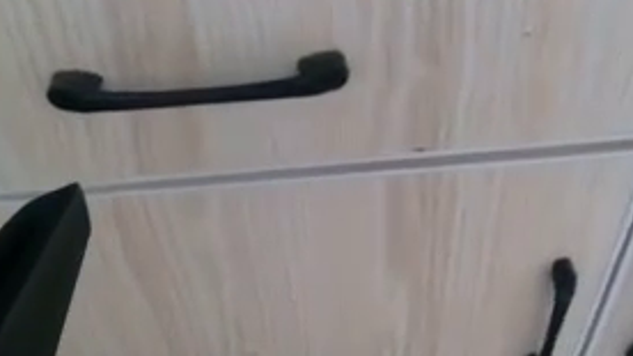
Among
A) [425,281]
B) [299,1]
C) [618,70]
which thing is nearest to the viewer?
[299,1]

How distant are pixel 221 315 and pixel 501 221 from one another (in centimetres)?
18.3

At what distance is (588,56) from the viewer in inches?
13.75

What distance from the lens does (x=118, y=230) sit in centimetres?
40.2

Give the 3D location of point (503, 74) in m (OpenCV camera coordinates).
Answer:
(0.087, -0.047, 0.350)

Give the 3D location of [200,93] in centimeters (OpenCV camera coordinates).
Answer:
(-4.9, -3.5, 32.4)

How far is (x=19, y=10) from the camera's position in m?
0.299

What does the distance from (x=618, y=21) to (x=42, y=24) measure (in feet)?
0.807

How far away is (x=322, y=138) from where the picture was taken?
366mm

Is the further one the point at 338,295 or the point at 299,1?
the point at 338,295

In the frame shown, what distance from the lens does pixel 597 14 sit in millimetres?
333

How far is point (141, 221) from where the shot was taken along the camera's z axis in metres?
0.399

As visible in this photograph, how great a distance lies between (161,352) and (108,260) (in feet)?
0.355

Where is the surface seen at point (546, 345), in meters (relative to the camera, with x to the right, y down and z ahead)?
(0.164, 0.120, 0.523)

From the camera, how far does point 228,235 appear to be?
16.32 inches

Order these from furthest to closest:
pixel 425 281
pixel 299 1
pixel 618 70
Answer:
pixel 425 281, pixel 618 70, pixel 299 1

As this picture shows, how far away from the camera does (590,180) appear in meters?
0.415

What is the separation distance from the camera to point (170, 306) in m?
0.461

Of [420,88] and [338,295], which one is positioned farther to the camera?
[338,295]

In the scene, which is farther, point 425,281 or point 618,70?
point 425,281

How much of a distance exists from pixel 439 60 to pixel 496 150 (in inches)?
2.82

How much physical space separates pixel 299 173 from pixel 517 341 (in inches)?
9.92
